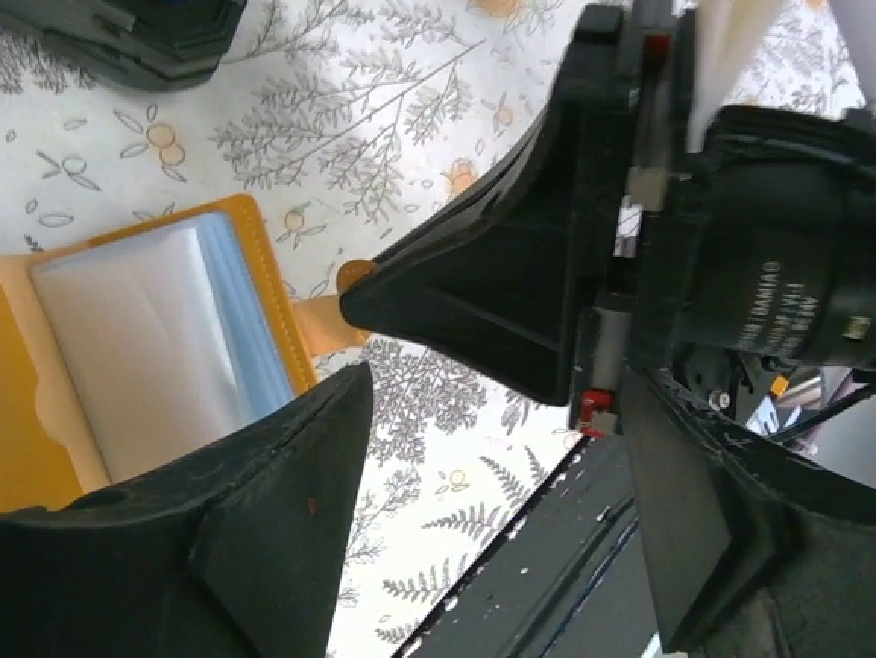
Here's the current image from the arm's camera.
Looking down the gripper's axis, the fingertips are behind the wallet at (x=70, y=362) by 1.5 inches.
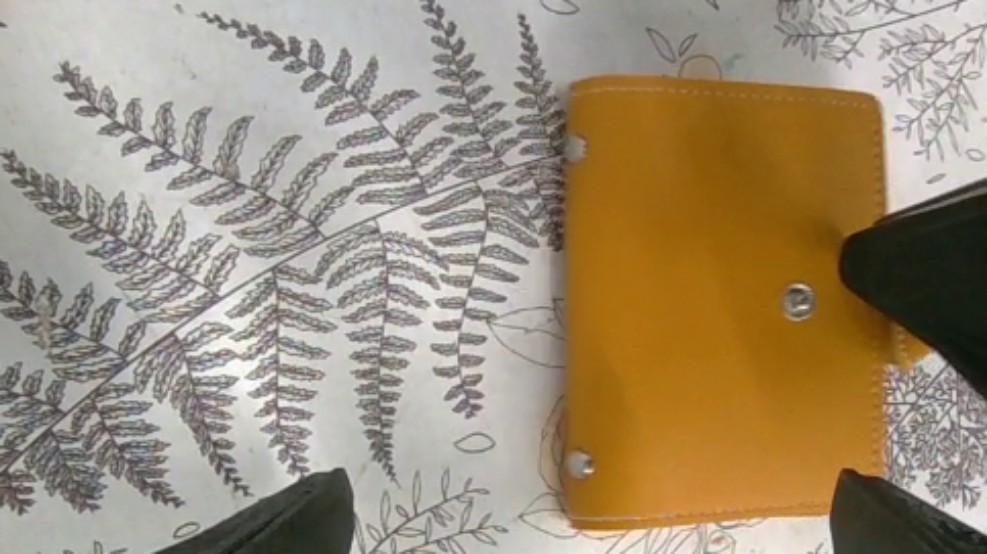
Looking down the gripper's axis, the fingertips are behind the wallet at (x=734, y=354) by 2.3 inches.
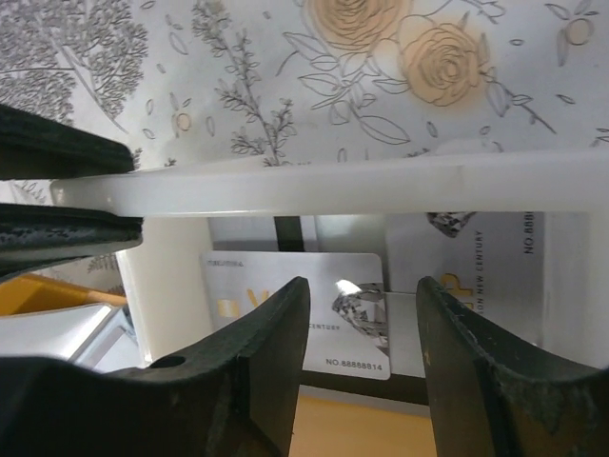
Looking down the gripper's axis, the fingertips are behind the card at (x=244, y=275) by 0.9 inches.
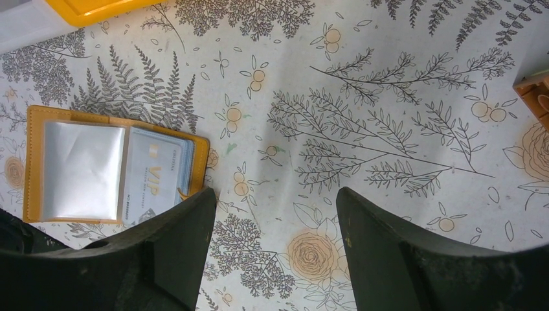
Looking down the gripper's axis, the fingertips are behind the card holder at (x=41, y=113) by 3.4 inches.
